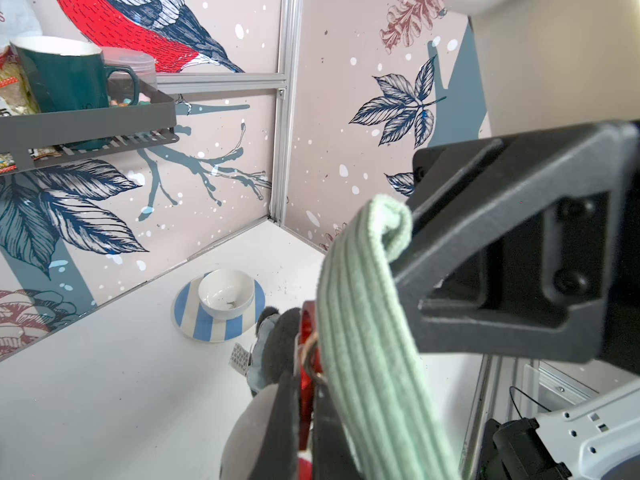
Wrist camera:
Measure how much further back the surface at <223, 76> is relative to the surface at <63, 152>. No need to be exact.

Just about 28 cm.

Give the 3D distance separating the surface at <115, 285> and the surface at <223, 76>. No need to be exact.

It comes to 53 cm.

Depth to the surface at <115, 285>, please. No need to be exact.

About 62 cm from the camera.

I'm checking: the surface at <570, 199> further than 17 cm from the camera?

no

Tell me the distance between the camera and the surface at <160, 167>. No need to be exact.

Roughly 62 cm from the viewpoint.

Is the surface at <202, 73> less than 27 cm away from where the picture was taken?

no

